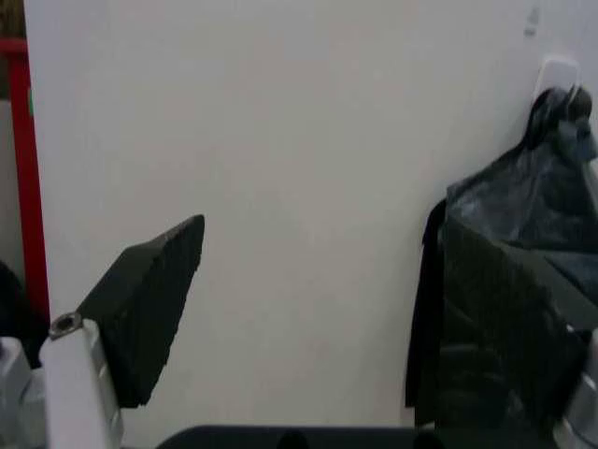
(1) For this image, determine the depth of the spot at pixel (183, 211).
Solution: 47.3 cm
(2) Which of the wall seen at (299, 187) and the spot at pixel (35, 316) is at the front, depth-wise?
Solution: the wall seen at (299, 187)
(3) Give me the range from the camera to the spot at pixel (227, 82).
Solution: 43.6 cm
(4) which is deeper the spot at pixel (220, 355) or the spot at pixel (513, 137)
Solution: the spot at pixel (220, 355)
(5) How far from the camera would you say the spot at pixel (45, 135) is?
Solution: 44.7 cm
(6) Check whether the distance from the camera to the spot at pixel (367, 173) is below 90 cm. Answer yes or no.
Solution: yes
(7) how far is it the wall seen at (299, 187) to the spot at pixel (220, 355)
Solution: 25.8 cm
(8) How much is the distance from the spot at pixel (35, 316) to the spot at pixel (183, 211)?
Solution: 43.0 cm
